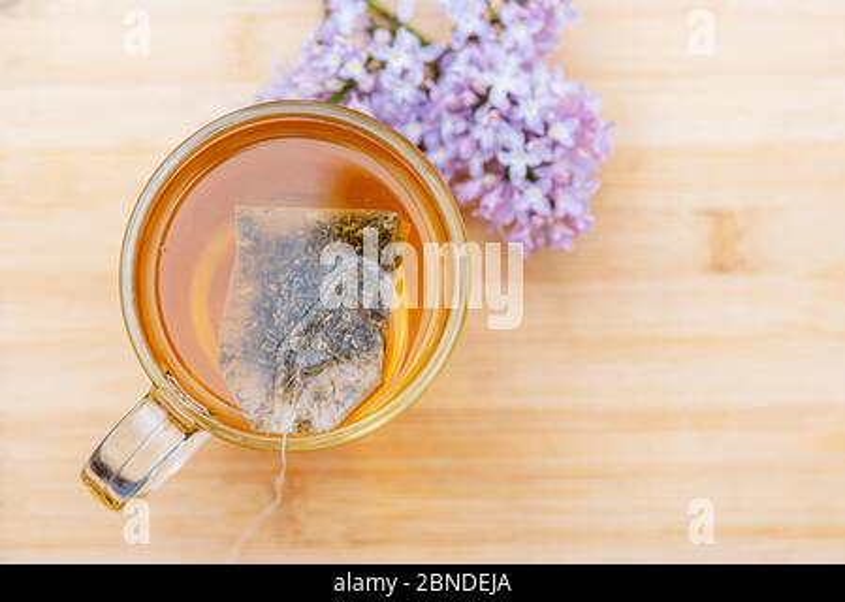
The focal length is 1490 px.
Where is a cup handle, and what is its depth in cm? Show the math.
Position in the image: (140, 454)
Edge pixels: (93, 491), (181, 424)
Size in pixels = √((181 − 93)² + (491 − 424)²) = 111 px
Real size ≈ 2.7 cm
Distance from the camera = focal length × real size / size in pixels = 1490 × 2.7 / 111 = 36.2 cm
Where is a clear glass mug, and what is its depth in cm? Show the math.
Position in the image: (164, 365)
Edge pixels: (93, 490), (401, 136)
Size in pixels = √((401 − 93)² + (490 − 136)²) = 469 px
Real size ≈ 11.7 cm
Distance from the camera = focal length × real size / size in pixels = 1490 × 11.7 / 469 = 37.2 cm
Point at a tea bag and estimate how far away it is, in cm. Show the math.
Position in the image: (307, 315)
Edge pixels: (283, 431), (328, 211)
Size in pixels = √((328 − 283)² + (431 − 211)²) = 225 px
Real size ≈ 5.7 cm
Distance from the camera = focal length × real size / size in pixels = 1490 × 5.7 / 225 = 37.7 cm
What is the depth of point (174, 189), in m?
0.377
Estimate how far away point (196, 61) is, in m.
0.432
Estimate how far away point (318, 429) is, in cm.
37.1
